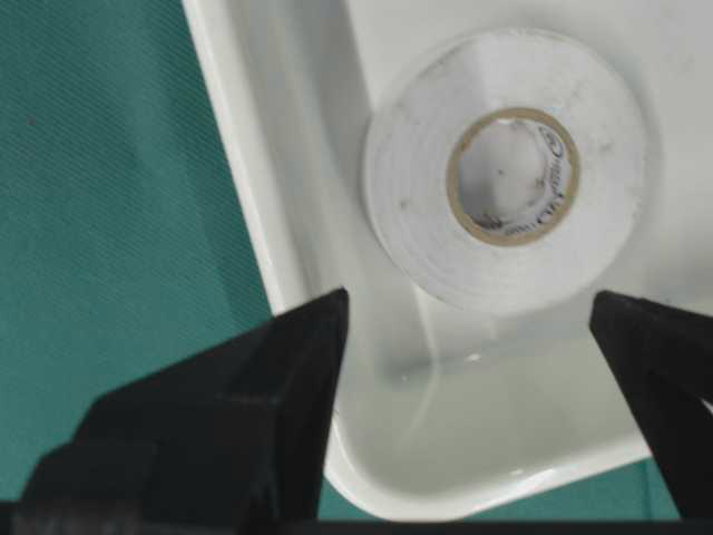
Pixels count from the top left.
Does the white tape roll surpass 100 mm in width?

no

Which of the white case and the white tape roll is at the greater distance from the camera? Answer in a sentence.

The farther one is the white tape roll.

